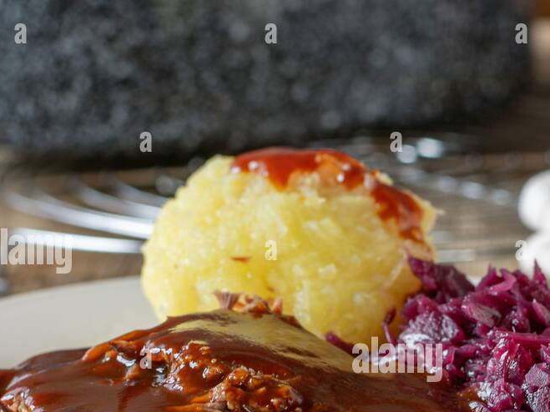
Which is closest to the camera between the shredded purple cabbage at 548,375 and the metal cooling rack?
The shredded purple cabbage.
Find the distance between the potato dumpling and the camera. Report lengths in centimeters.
53.0 centimetres.
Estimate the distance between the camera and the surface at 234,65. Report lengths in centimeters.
75.8 centimetres.
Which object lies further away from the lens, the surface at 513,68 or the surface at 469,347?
The surface at 513,68.
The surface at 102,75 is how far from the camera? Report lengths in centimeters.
75.5 centimetres.
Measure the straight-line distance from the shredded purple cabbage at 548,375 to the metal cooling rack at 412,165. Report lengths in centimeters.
43.1 centimetres.
